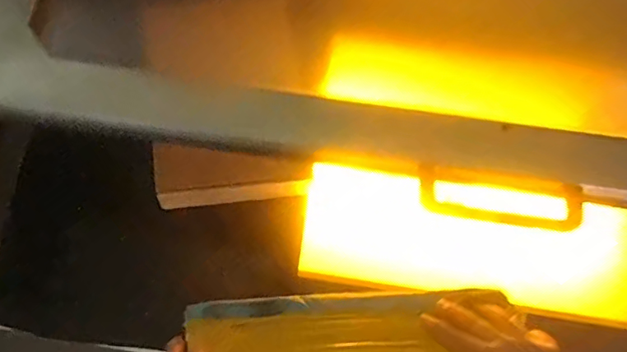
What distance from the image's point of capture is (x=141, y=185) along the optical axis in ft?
3.069

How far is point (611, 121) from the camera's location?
132.8 centimetres

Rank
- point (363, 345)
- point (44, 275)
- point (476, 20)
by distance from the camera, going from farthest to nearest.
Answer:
1. point (476, 20)
2. point (44, 275)
3. point (363, 345)

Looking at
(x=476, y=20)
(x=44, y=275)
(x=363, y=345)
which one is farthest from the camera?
(x=476, y=20)

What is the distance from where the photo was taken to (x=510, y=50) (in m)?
1.249

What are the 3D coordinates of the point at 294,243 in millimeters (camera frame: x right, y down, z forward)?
(-36, 122, 947)

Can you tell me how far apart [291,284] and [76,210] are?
0.420m

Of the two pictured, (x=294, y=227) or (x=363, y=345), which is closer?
(x=363, y=345)

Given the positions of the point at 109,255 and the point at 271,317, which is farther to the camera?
the point at 109,255

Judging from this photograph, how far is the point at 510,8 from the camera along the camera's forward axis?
1.134 meters

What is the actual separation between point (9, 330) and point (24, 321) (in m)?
0.028

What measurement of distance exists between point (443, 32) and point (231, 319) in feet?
2.864

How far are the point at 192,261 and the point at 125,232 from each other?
0.456 ft

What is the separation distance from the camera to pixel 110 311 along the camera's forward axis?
929 mm

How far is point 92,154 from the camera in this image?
90.0 centimetres

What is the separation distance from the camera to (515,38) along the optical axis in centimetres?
122.1

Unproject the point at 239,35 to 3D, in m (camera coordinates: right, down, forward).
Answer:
(-0.133, -0.249, 0.914)

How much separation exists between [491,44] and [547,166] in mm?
636

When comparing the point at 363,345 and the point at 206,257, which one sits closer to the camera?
the point at 363,345

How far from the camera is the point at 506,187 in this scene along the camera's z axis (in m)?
0.711

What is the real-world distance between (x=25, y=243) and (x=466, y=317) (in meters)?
0.719

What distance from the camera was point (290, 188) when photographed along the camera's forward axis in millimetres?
926

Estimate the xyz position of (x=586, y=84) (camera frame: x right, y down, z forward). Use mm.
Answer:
(601, -205, 1260)
